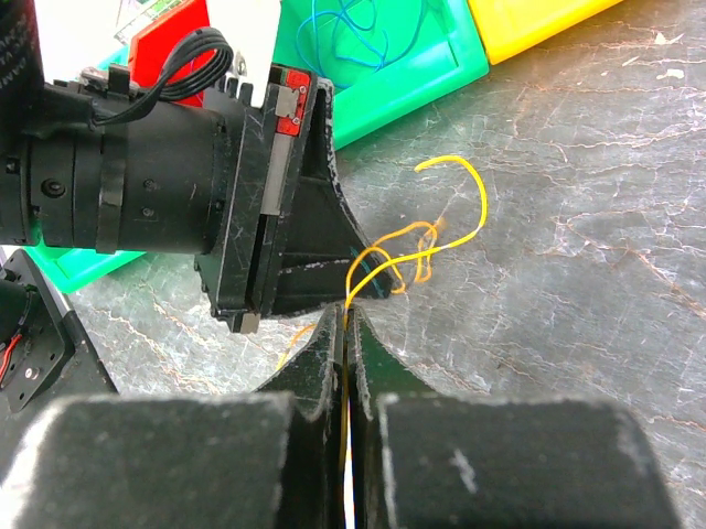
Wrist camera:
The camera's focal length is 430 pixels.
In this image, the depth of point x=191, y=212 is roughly 14.7 centimetres.
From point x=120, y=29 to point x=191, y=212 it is 33.7 centimetres.
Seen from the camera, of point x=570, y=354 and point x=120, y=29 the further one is point x=120, y=29.
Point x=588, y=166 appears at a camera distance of 21.8 centimetres.
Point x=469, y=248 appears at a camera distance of 23.1 centimetres.
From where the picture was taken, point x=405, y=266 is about 24.4 centimetres away.
